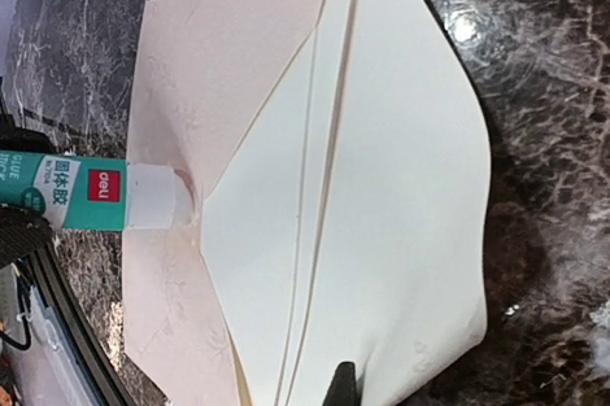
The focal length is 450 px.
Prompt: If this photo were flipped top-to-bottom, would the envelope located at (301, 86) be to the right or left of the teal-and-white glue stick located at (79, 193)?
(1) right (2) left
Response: 1

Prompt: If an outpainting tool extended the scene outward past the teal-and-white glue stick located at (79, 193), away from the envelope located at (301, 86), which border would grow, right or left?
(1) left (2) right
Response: 1

